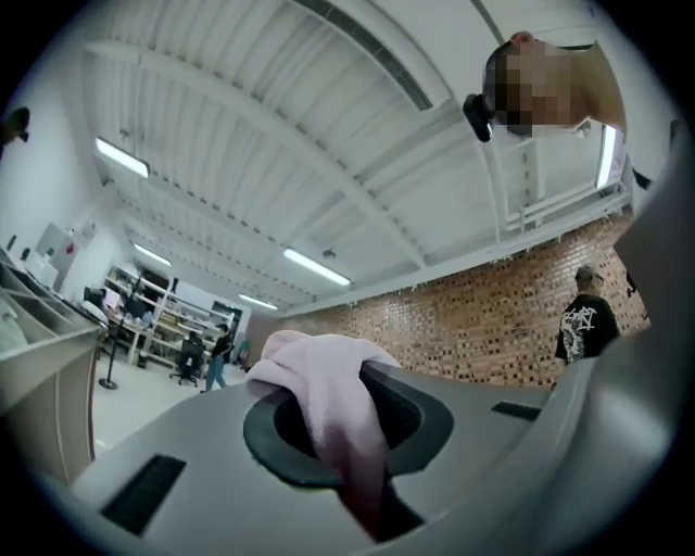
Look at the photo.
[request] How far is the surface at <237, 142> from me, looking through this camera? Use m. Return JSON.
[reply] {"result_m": 1.23}
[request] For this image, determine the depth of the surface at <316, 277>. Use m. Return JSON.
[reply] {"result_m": 3.69}
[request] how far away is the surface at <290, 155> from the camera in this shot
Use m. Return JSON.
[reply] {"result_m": 1.40}
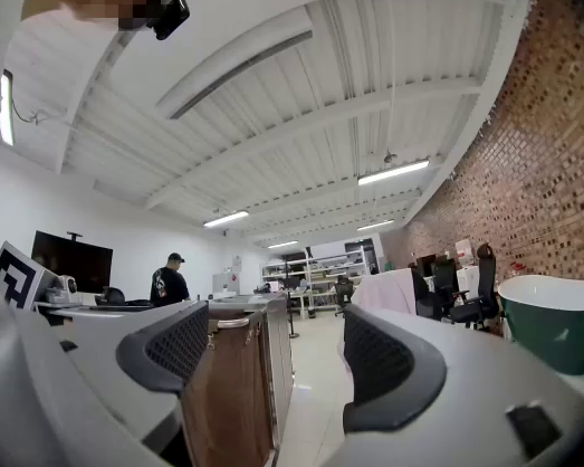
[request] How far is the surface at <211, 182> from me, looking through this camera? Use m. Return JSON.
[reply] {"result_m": 2.68}
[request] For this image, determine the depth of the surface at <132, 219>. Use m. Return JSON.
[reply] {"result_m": 2.48}
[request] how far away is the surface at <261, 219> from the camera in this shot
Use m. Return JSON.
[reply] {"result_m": 4.74}
